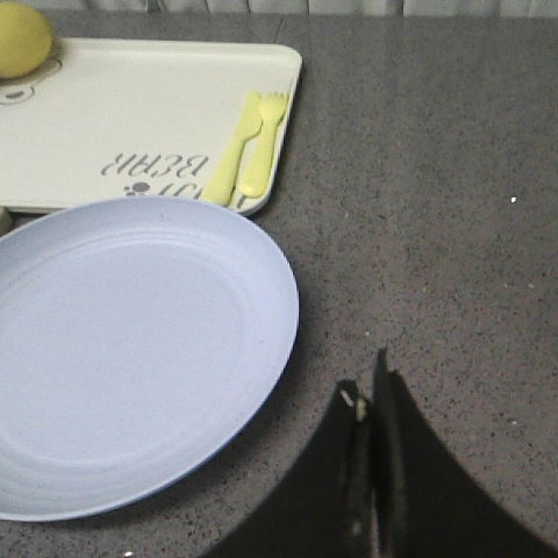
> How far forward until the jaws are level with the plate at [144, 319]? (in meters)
The plate at [144, 319]: 0.239 m.
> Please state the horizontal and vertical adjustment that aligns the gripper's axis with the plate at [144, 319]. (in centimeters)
Go 14.4 cm left and 9.3 cm down.
